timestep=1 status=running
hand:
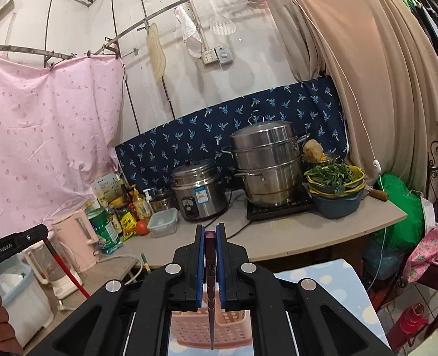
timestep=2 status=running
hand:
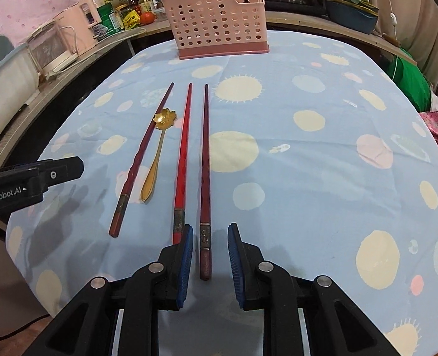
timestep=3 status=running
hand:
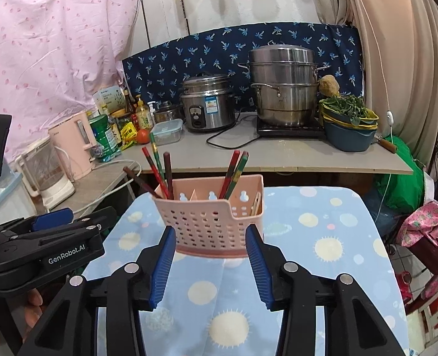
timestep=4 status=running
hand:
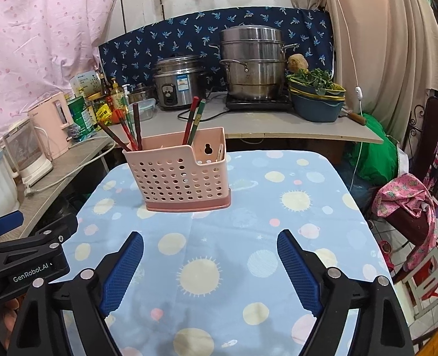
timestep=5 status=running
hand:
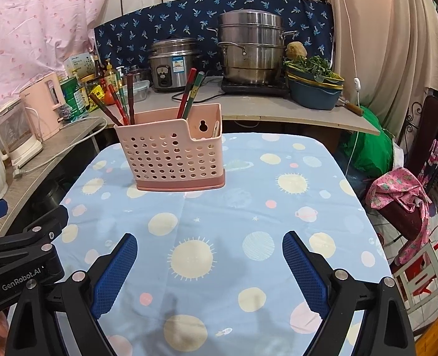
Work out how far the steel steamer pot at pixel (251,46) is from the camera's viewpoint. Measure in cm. 59.7
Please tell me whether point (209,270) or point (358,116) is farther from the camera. point (358,116)
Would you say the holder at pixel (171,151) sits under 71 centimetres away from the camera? Yes.
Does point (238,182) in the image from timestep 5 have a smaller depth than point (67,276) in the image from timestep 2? No.
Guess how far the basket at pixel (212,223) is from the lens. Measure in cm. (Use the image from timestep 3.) 31.3
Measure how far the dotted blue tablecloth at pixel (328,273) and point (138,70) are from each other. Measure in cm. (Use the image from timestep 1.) 152.1
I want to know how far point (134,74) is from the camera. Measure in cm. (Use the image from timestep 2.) 34.5
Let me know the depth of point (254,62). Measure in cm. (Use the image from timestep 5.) 64.2
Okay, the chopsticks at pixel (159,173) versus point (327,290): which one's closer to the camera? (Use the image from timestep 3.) point (327,290)
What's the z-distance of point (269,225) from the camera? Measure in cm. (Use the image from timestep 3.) 41.0
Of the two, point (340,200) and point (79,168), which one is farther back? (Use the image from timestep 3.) point (79,168)
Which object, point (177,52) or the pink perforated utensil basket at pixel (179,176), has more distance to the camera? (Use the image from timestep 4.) point (177,52)
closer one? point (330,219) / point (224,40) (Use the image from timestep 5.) point (330,219)
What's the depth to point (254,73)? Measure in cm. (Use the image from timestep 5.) 67.8
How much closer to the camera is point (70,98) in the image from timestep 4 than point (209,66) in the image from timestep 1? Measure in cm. 27.7
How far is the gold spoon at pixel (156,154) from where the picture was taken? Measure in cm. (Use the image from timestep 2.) 18.8
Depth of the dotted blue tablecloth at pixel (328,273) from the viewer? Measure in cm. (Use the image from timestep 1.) 42.6
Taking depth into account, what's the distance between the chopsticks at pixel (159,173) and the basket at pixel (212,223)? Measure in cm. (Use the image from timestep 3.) 13.7
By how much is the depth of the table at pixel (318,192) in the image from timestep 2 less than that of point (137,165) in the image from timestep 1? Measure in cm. 109.6
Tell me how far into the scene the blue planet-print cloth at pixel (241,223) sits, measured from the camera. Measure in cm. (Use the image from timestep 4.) 34.5
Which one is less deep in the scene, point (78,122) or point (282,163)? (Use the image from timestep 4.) point (282,163)
